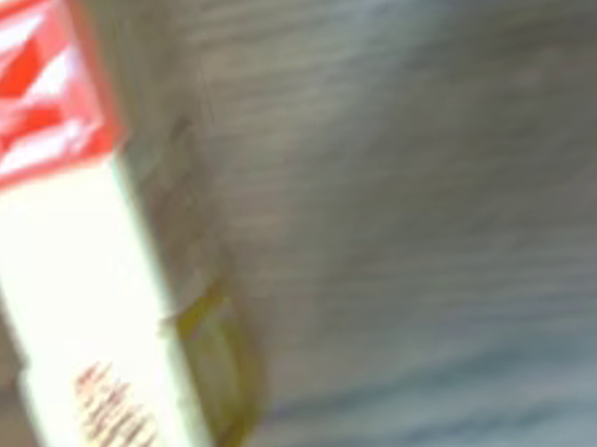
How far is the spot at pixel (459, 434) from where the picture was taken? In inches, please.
It's roughly 6.7 inches from the lens.
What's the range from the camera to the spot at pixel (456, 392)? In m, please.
That's 0.170 meters.
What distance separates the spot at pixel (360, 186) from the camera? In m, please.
Close to 0.164 meters.
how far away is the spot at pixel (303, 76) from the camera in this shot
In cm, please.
Somewhere near 16.2 centimeters.
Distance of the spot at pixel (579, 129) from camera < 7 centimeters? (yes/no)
No
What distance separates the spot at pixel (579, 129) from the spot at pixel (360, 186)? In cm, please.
Roughly 3.6 centimeters in a straight line.
